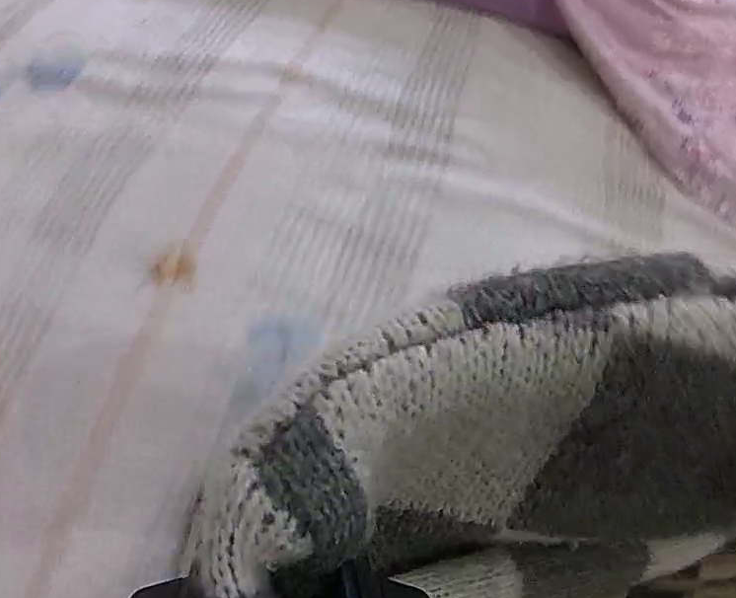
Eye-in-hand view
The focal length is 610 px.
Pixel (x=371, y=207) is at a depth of four hundred twenty-two millimetres.
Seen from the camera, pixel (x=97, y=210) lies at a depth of three hundred eighty-six millimetres.
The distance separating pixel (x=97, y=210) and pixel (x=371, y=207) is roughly one hundred ninety millimetres.
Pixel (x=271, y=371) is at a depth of three hundred forty-seven millimetres.
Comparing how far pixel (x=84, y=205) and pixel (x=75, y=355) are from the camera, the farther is pixel (x=84, y=205).
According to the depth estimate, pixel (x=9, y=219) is three hundred sixty-nine millimetres from the camera.
